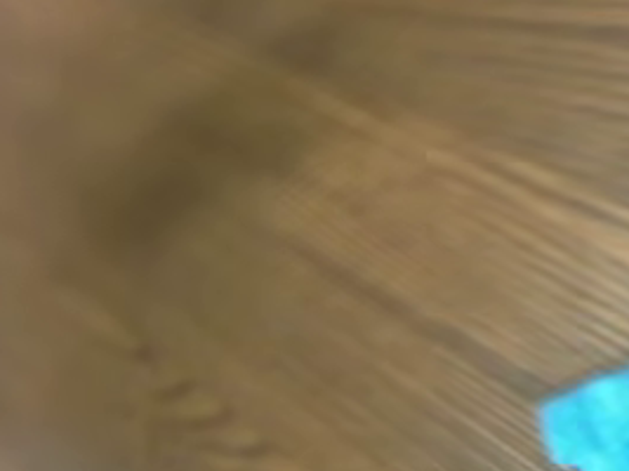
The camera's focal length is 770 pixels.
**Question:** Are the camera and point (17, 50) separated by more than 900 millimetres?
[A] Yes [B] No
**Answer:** B

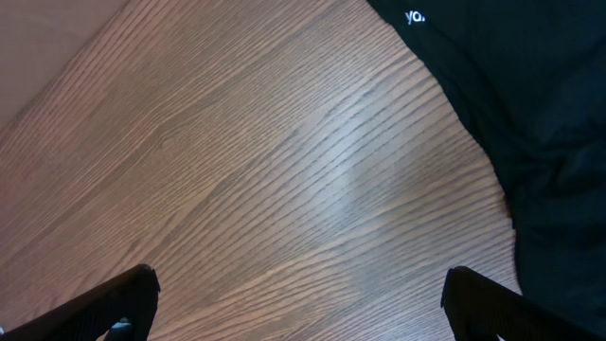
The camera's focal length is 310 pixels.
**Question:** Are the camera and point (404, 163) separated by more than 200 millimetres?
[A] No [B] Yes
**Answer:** B

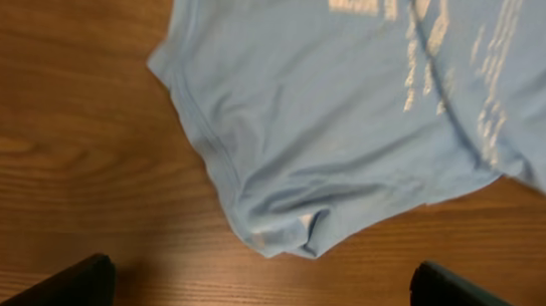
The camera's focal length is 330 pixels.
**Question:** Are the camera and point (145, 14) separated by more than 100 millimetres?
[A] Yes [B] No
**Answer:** A

